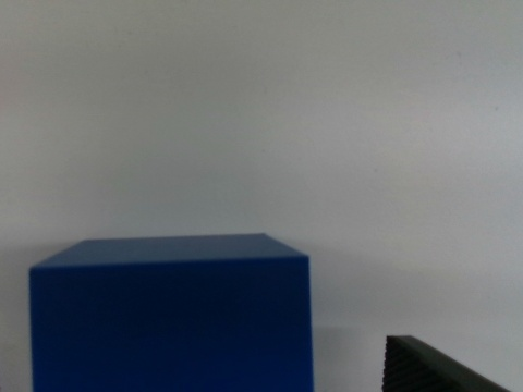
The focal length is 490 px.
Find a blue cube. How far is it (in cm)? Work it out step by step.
Pixel: (171, 317)
Opposite edges: (31, 313), (311, 313)
Span in pixels = 311 - 31 = 280 px
Real span ≈ 6.0 cm
Distance from the camera = focal length × real span / span in pixels = 490 × 6.0 / 280 = 10.5 cm
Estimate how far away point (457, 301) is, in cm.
14.9
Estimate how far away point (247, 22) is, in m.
0.144
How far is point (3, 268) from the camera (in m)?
0.145
